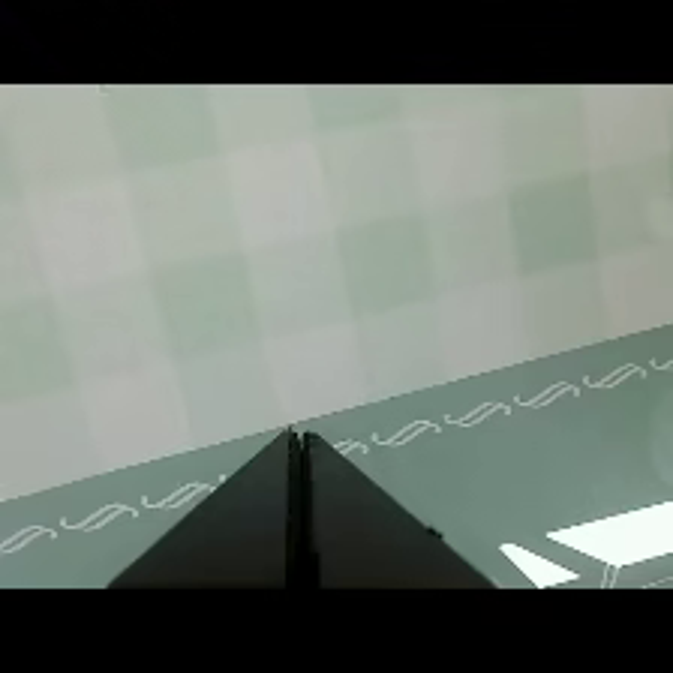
The spot at pixel 506,316 sits 32.2cm from the camera.
Looking through the camera, the spot at pixel 605,136 is about 31.3cm away.
Between the spot at pixel 614,446 and the spot at pixel 184,202, the object deeper in the scene is the spot at pixel 614,446.
From where the picture was taken, the spot at pixel 623,380 is about 33.8cm away.
